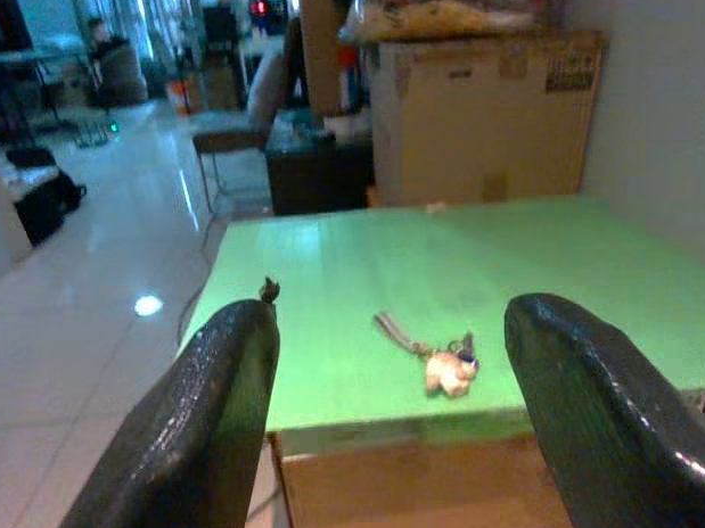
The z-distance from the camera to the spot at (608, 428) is 2.5 in.
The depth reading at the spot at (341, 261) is 25.0 in.
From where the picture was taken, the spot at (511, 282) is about 21.8 in away.
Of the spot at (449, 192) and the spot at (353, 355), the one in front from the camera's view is the spot at (353, 355).
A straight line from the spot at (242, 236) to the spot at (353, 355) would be 14.1 in long.
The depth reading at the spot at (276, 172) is 43.7 in.
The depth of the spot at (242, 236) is 28.9 in.
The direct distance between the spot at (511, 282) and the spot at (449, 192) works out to 11.1 in.
